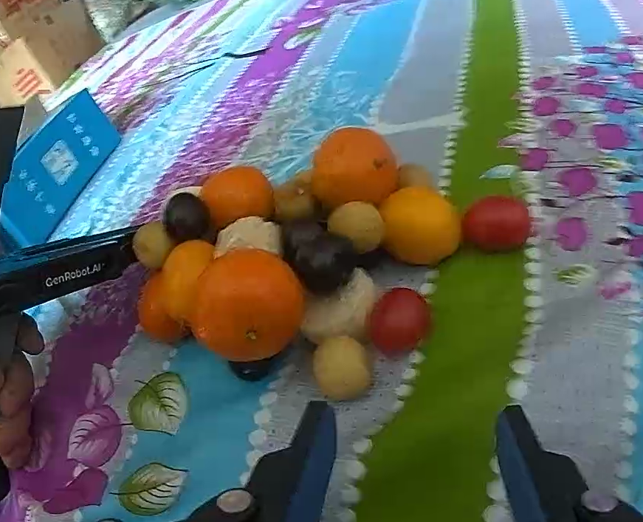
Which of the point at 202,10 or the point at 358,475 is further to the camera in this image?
the point at 202,10

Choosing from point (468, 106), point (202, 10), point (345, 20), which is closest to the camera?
point (468, 106)

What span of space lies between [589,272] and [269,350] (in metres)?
0.14

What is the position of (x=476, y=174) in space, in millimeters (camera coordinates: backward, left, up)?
(-235, -83, 49)

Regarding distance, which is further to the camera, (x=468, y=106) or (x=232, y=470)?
(x=468, y=106)

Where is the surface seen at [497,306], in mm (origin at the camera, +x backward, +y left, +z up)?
(-179, -74, -19)

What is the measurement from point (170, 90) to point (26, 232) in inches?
10.22

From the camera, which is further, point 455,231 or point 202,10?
point 202,10

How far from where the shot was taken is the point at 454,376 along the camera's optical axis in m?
0.16

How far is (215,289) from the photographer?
0.17m

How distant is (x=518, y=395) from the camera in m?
0.14

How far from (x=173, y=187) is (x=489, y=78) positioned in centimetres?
25.8

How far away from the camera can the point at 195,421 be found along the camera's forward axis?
0.656 feet

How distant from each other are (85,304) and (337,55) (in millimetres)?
320

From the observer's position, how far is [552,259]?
0.599ft

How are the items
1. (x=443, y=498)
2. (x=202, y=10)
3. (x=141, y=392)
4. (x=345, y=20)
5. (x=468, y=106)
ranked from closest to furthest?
(x=443, y=498) < (x=141, y=392) < (x=468, y=106) < (x=345, y=20) < (x=202, y=10)

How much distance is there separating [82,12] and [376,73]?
197.3 cm

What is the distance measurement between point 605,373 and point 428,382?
6.8 centimetres

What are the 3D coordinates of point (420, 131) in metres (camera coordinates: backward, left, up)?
(-0.283, -0.062, 0.086)

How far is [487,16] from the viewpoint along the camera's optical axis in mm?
378

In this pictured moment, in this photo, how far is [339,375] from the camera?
0.564 feet

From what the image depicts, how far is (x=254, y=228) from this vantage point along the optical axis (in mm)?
202

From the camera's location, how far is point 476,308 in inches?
7.21
